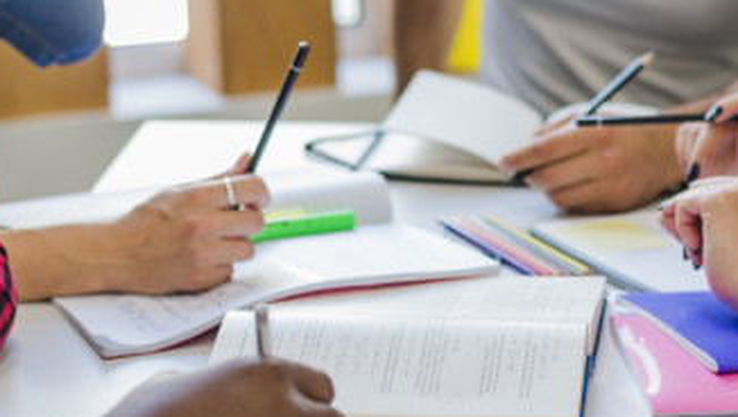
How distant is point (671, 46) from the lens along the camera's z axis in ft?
6.33

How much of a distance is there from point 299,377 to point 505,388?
194mm

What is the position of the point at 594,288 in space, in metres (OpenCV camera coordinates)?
(0.19, 0.07, 1.17)

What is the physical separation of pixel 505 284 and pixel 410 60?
1211mm

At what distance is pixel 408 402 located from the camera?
3.19 ft

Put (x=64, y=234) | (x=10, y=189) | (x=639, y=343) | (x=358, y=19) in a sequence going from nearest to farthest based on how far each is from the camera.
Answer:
(x=639, y=343) → (x=64, y=234) → (x=10, y=189) → (x=358, y=19)

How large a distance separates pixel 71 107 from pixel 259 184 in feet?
4.96

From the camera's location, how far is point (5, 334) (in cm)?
116

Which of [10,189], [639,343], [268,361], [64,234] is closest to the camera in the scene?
[268,361]

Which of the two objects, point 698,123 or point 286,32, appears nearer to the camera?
point 698,123

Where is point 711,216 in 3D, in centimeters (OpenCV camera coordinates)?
(29, 1, 115)

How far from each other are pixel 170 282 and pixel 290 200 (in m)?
0.25

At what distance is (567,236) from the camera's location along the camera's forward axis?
4.59 feet

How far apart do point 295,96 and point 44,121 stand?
491 millimetres

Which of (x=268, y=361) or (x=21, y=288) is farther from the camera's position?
(x=21, y=288)

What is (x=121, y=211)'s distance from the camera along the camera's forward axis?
1474 millimetres

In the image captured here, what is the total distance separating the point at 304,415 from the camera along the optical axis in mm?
826

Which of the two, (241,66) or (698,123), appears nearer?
(698,123)

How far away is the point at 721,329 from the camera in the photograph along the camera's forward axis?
111 centimetres

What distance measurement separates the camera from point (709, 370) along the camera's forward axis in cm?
105

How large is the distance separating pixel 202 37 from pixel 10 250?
1.64 metres

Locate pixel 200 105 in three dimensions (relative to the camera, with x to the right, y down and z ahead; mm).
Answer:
(-334, -205, 2810)

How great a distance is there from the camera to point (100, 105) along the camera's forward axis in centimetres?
278
